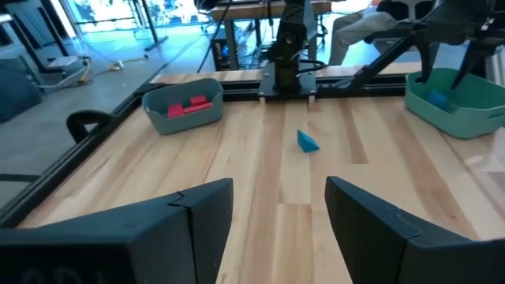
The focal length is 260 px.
is the small blue block left of the jaws
Yes or no?
=> No
How much further along its pointing direction must the tool tip go to reach the level of the small blue block?
=> Approx. 11.8 inches
